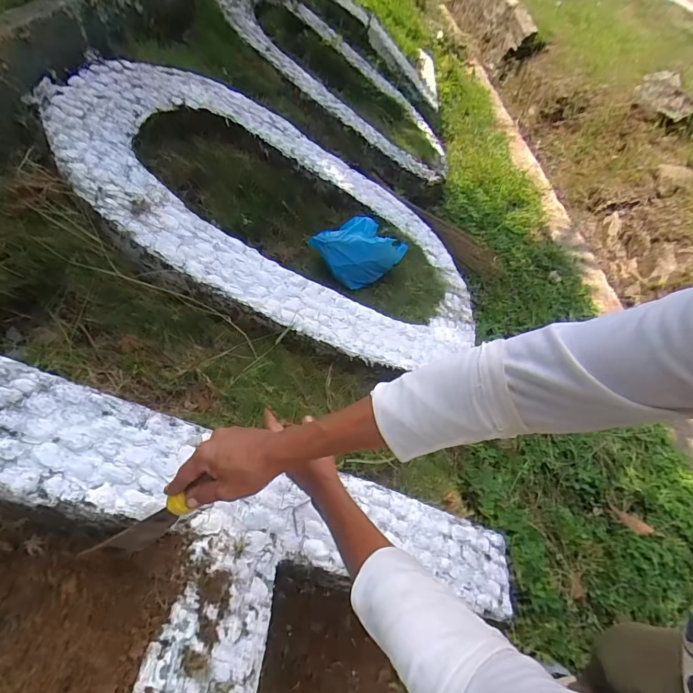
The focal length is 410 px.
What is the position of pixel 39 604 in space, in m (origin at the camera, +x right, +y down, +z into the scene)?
(-0.398, 0.336, 0.538)

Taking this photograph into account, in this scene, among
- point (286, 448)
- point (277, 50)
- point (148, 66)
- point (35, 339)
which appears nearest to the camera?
point (286, 448)

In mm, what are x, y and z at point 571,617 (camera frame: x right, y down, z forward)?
(571, 687, 1051)

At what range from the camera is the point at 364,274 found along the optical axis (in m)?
1.208

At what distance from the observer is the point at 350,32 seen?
6.708 feet

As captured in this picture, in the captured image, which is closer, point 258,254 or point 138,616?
point 138,616

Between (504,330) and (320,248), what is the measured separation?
899 millimetres

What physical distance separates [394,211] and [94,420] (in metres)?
1.123

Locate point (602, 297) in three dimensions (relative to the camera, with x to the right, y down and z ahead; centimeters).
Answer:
(113.0, -21.8, 182.9)

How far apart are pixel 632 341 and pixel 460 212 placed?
1.872 meters

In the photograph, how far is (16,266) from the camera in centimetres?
71.1

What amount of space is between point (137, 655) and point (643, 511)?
138.7cm

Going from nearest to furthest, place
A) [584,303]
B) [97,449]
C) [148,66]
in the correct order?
1. [97,449]
2. [148,66]
3. [584,303]

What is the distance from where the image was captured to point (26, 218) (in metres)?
0.710

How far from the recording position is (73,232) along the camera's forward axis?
2.444ft

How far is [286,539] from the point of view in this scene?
2.155 feet

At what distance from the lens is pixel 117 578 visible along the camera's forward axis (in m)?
0.557

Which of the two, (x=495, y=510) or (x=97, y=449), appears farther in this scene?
(x=495, y=510)

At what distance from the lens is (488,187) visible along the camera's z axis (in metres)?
2.278

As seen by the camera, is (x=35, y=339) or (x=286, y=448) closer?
(x=286, y=448)

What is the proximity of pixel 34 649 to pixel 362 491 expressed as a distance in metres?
0.506

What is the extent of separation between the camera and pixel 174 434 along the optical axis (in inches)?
25.37

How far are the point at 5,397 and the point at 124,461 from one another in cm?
17.0
